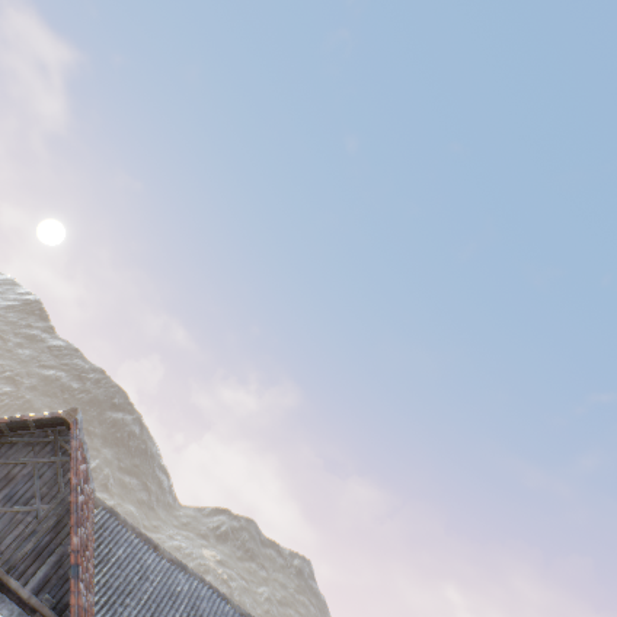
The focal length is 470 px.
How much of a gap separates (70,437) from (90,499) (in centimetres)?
522

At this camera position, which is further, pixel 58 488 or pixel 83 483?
pixel 83 483

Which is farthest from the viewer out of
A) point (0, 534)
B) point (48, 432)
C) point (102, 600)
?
point (102, 600)

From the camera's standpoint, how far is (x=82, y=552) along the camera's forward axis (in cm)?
901

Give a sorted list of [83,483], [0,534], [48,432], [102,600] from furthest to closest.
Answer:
[102,600]
[83,483]
[48,432]
[0,534]

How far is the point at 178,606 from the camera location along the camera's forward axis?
1409 centimetres

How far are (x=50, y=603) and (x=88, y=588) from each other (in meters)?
2.13

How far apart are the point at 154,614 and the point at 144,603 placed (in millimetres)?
448

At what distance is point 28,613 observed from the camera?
8.27 meters

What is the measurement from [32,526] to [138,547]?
7.24 meters

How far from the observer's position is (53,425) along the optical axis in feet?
32.4

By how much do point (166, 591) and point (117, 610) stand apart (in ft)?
5.74

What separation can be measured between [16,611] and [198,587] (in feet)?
26.1

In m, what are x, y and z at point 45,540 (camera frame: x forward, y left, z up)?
(8.80, 5.24, -4.62)

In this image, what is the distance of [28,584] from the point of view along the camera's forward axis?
8.31 meters

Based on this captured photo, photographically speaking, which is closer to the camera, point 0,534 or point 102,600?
point 0,534

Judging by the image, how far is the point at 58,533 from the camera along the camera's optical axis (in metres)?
8.94

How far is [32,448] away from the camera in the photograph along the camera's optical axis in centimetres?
961

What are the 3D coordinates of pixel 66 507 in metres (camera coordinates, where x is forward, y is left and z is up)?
(9.20, 5.04, -4.12)

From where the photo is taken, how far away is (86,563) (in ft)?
33.2

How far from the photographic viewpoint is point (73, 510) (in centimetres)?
868

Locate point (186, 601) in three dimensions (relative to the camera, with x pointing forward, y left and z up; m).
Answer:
(14.38, 3.92, -9.30)
